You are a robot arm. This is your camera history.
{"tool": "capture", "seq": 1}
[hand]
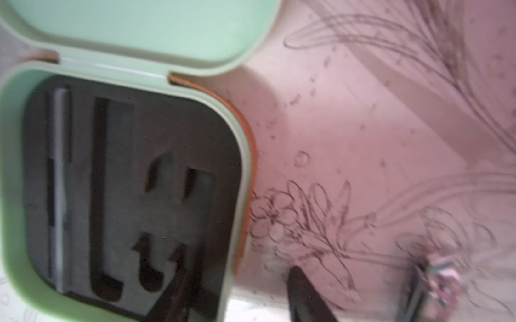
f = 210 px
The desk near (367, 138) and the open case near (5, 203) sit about 15.6 centimeters from each other.
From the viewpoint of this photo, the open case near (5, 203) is 8.4 centimeters away.
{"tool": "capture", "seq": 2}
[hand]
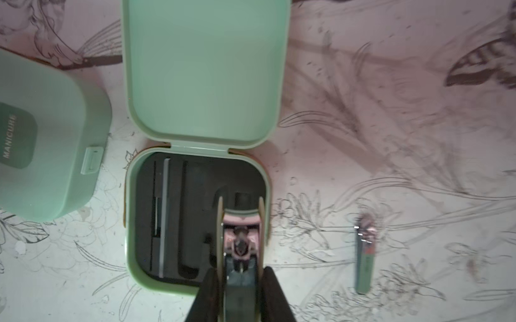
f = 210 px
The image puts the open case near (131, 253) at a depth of 16.0 centimeters.
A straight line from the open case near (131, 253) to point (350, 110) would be 19.9 centimeters long.
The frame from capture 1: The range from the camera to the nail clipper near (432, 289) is 9.0 centimeters.
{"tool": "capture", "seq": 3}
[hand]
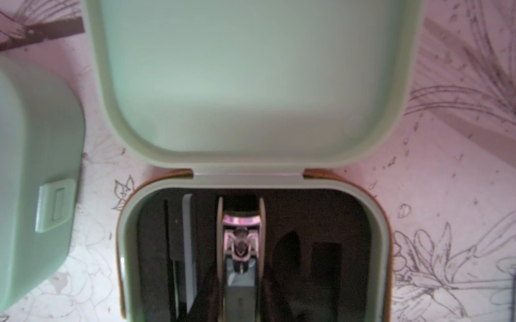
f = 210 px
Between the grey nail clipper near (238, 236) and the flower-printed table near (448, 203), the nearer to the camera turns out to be the grey nail clipper.
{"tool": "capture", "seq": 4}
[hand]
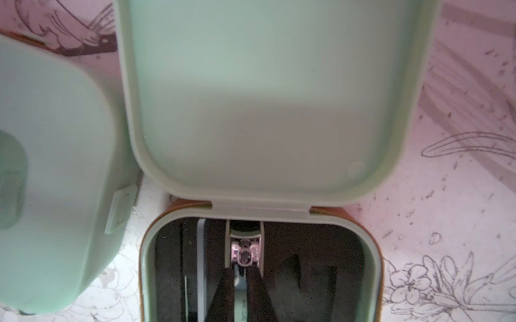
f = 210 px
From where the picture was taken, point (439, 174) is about 11.2 centimeters away.
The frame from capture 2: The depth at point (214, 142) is 15.2 centimeters.
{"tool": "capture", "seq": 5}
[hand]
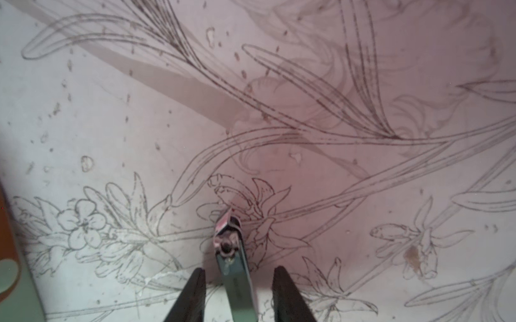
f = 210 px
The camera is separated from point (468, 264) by 11.1 centimeters.
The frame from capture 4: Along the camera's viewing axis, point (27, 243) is 8.3 centimeters out.
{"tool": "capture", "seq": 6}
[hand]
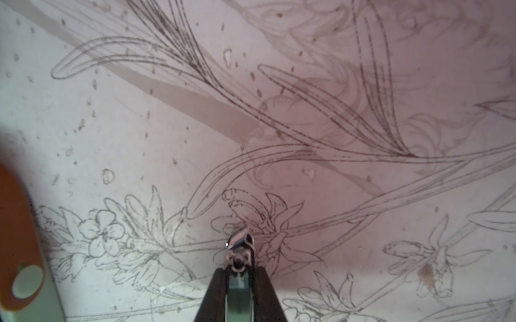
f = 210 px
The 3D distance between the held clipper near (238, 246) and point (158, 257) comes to 3.9 centimeters.
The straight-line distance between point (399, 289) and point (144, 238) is 12.2 centimeters.
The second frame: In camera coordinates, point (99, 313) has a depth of 18.1 centimeters.
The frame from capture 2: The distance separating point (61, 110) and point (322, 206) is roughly 20.2 centimeters.
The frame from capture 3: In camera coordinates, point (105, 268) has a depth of 10.5 centimeters.
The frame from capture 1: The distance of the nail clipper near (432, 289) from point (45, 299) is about 16.9 centimeters.
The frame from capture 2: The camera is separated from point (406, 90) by 16.6 centimeters.
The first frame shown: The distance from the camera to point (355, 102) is 8.4 centimeters.
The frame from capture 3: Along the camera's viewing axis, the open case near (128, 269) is 9.0 centimeters out.
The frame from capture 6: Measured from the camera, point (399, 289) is 10.7 centimeters away.
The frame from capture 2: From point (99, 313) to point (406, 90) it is 30.9 centimeters.
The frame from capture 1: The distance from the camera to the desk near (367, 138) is 8.7 centimeters.
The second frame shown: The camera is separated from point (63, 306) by 18.0 centimeters.
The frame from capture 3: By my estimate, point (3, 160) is 7.0 centimeters from the camera.
